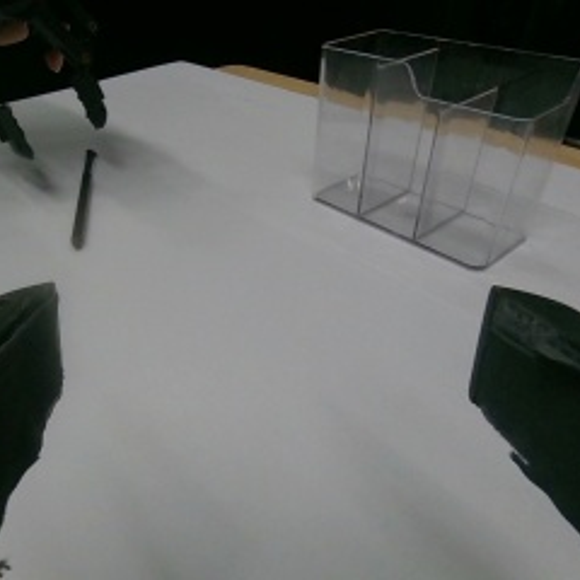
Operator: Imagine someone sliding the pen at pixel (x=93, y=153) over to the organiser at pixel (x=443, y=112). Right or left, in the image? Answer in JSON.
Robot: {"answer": "right"}
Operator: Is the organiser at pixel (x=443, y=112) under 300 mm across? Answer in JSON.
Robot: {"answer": true}
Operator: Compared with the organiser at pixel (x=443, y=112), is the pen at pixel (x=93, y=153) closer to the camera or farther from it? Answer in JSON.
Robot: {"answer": "farther"}
